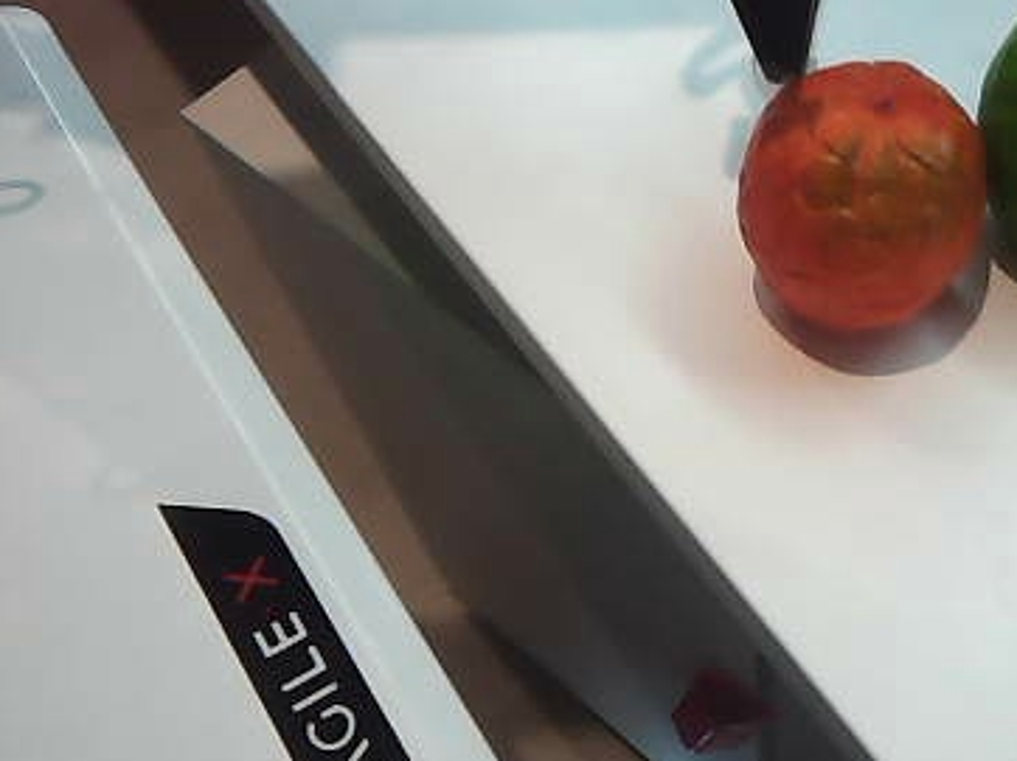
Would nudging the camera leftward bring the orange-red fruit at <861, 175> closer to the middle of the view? no
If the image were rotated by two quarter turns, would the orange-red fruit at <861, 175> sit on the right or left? left
